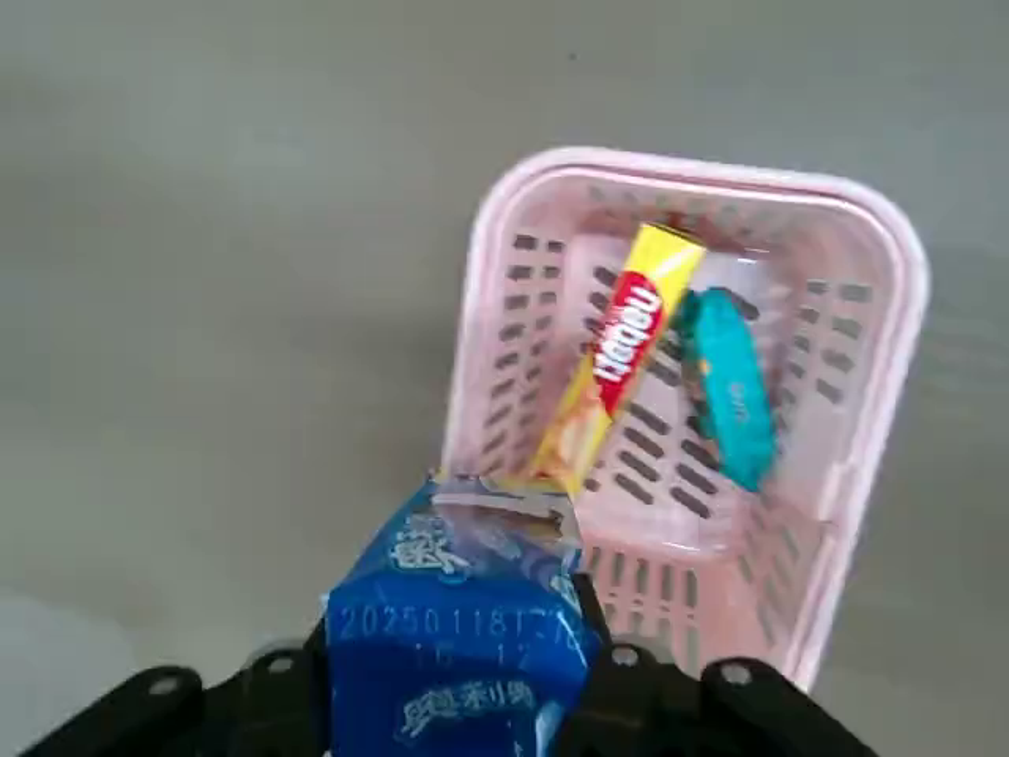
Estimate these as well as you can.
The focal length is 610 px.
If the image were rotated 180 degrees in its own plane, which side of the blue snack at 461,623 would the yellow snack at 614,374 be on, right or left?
left

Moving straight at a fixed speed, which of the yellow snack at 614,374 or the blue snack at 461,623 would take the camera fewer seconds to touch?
the blue snack

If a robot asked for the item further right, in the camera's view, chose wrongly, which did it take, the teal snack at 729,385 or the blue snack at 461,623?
the blue snack

